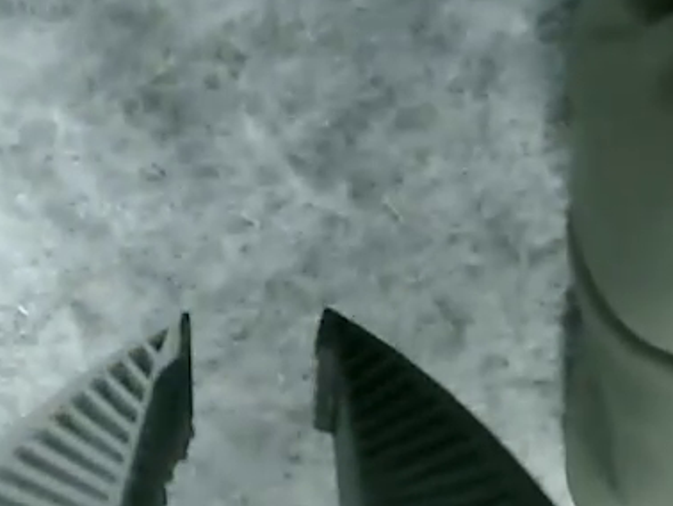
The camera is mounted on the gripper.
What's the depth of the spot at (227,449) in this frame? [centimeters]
Somewhere near 17.7 cm.
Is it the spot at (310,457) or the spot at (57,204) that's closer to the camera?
It's the spot at (57,204).
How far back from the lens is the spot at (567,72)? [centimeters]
12.6 cm or so.
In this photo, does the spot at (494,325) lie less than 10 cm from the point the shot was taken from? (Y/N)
N.
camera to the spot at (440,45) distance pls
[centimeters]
Close to 12.3 cm.
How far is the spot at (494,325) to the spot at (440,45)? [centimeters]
~6.1 cm
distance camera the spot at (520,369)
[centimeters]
It's 17.0 cm away.
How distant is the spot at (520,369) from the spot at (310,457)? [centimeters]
Around 4.9 cm.
